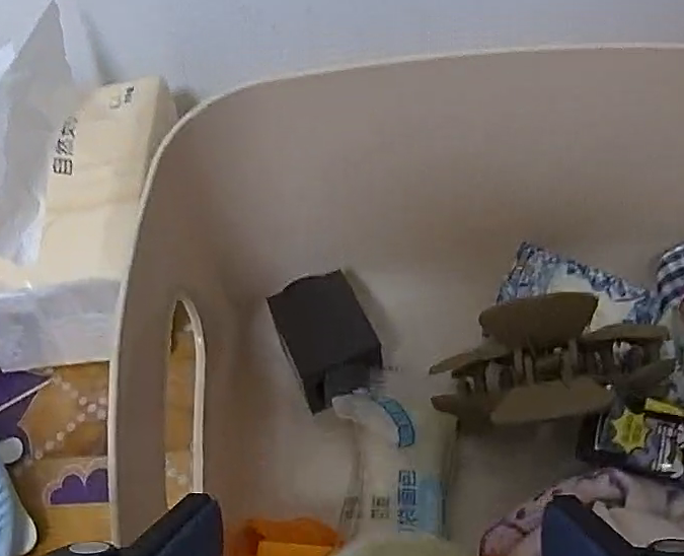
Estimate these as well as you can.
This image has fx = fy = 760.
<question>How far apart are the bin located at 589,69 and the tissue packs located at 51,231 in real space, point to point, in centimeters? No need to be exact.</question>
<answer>22 centimeters</answer>
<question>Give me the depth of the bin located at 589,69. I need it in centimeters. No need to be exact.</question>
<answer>26 centimeters</answer>
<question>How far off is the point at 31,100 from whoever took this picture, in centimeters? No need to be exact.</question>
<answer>30 centimeters</answer>
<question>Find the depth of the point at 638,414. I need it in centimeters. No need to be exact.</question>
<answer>24 centimeters</answer>
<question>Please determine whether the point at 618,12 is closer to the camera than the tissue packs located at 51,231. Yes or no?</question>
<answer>no</answer>
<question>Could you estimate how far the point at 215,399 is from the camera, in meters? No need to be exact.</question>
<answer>0.26 meters</answer>
